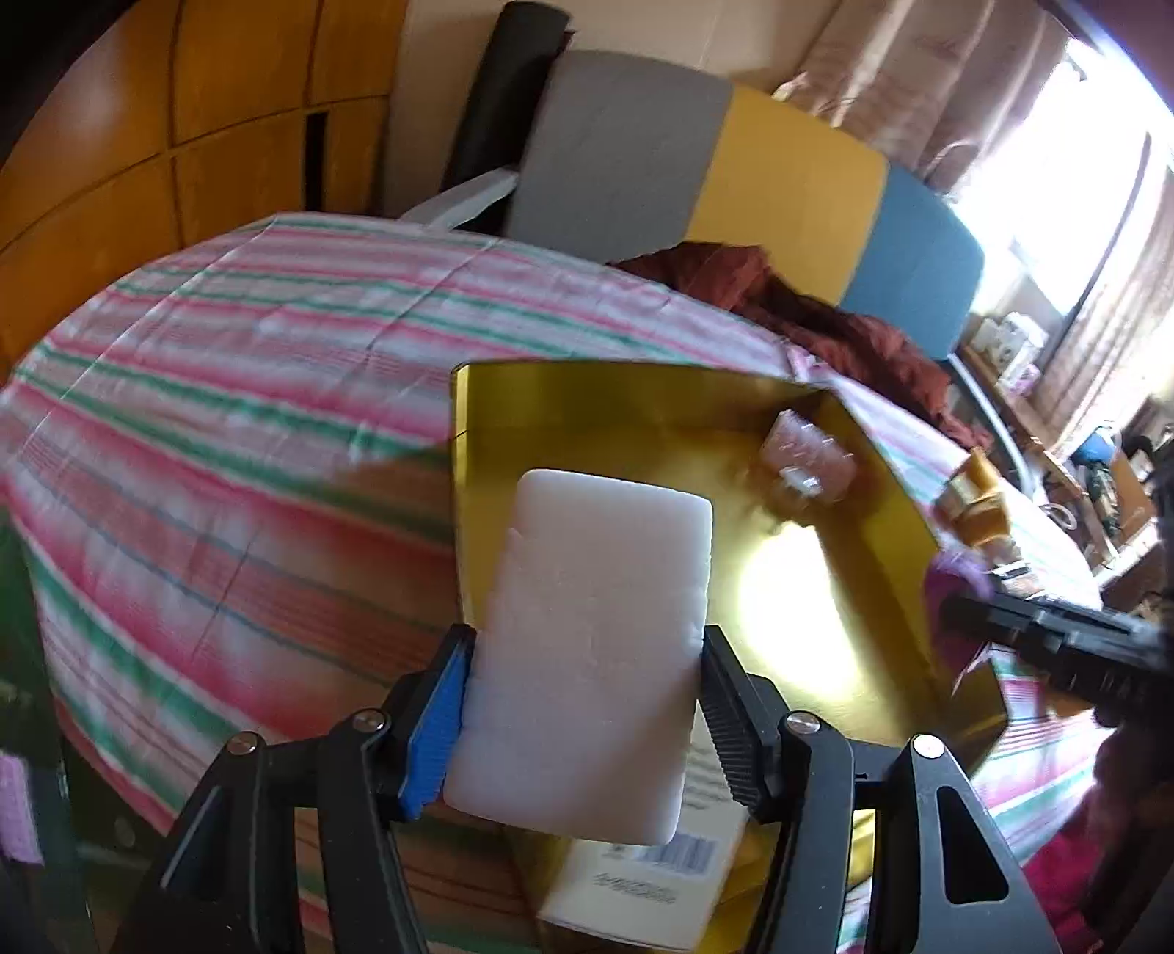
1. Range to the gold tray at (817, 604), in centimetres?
24.2 cm from the camera.
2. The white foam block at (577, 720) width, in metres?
Just about 0.054 m.
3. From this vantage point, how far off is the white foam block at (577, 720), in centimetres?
About 9.6 cm.
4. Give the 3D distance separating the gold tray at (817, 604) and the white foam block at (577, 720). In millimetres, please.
roughly 203 mm
